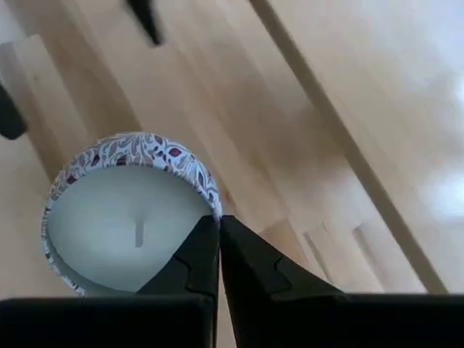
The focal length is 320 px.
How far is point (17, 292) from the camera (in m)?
0.231
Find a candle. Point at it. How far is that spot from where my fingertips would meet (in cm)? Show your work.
Where the fingertips would meet: at (223, 227), depth ≈ 10.9 cm
Candle: at (133, 193), depth ≈ 10.8 cm
Forward = object depth − fingertip depth = 10.8 − 10.9 = -0.1 cm
Right of the fingertips ≈ -3.1 cm
Down from the fingertips ≈ -1.2 cm
Straight-line distance = √(forward² + right² + down²) = √((-0.1)² + (-3.1)² + (-1.2)²) = 3.3 cm
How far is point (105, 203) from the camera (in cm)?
10.9
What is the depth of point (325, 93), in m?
0.152
